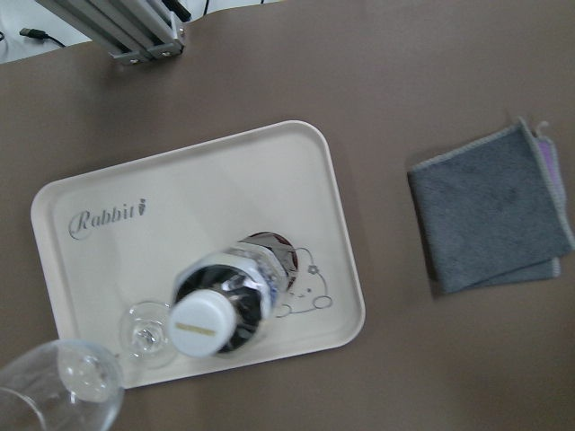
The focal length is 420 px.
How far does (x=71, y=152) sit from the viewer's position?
425mm

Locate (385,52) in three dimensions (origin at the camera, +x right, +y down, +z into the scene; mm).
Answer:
(92, -153, 393)

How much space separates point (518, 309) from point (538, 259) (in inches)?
2.01

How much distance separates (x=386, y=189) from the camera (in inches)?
15.64

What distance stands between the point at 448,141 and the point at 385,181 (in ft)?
0.226

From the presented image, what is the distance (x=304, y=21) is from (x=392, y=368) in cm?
34.6

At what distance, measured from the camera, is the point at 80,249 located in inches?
16.79

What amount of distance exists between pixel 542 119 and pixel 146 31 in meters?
0.364

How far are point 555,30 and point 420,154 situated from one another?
164 millimetres

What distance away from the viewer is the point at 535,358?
1.277 ft

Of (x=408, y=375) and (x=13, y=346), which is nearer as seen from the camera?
(x=408, y=375)

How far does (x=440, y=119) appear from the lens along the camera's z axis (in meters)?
0.390

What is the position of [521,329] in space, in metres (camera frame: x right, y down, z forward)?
(0.219, 0.108, 0.390)

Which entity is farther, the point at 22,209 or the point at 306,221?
the point at 22,209

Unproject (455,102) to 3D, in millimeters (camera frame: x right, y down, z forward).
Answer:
(157, -104, 389)

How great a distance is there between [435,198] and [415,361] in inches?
6.21

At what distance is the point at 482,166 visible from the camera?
0.379 m

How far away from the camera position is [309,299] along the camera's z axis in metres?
0.406

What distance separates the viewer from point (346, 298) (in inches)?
15.86

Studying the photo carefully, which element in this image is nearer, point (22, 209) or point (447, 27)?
point (447, 27)

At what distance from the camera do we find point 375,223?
0.399m
